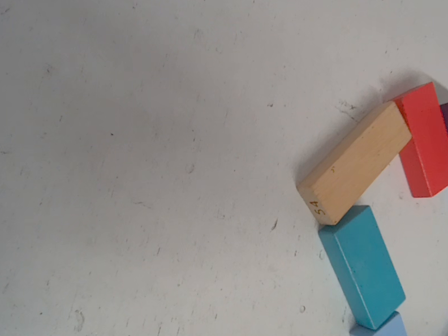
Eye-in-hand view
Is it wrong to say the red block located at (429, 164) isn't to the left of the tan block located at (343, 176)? No.
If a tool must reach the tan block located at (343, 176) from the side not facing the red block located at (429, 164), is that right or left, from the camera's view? Left.
